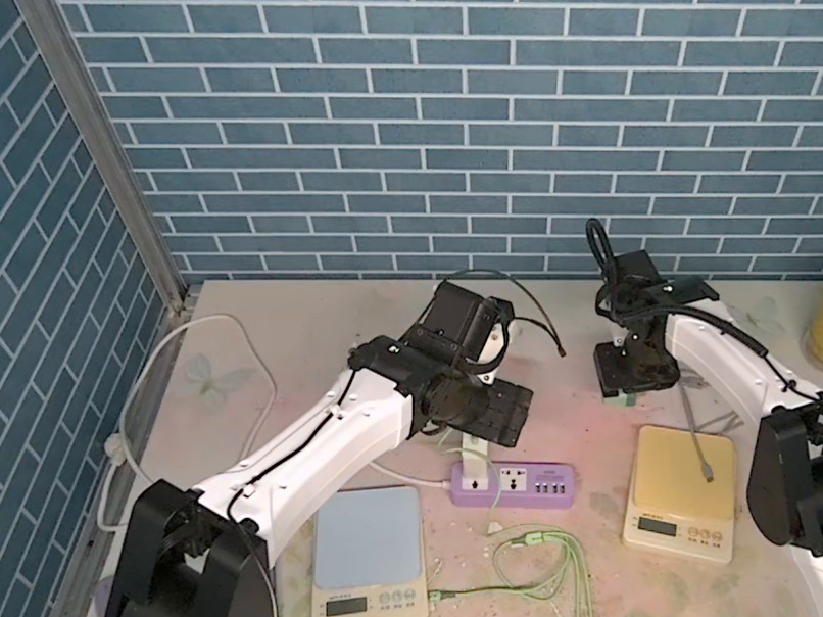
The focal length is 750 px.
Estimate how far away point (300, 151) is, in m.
1.068
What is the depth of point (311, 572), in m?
0.904
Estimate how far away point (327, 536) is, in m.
0.930
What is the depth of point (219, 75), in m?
0.978
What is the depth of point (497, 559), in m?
0.939
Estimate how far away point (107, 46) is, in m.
0.946
